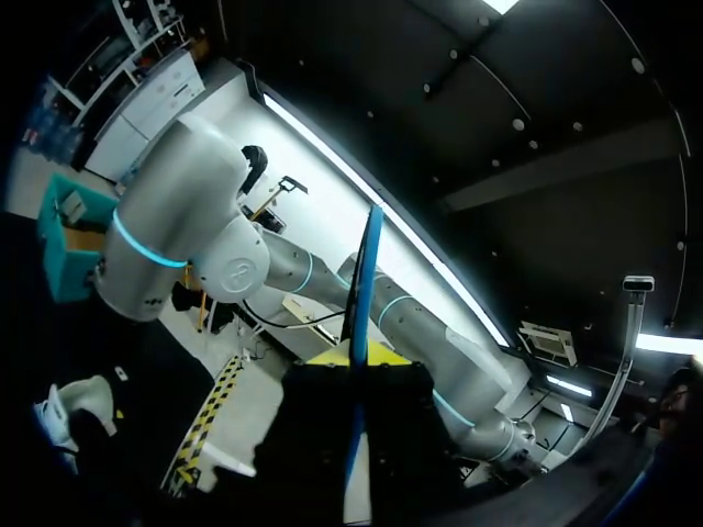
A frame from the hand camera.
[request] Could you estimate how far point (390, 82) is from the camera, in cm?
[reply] 208.6 centimetres
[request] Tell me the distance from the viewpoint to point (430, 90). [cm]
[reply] 171.7 centimetres
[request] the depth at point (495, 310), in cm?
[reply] 347.1 centimetres
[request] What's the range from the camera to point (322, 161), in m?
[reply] 3.104 metres
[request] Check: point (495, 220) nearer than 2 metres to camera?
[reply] nope
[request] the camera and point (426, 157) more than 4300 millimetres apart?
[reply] nope
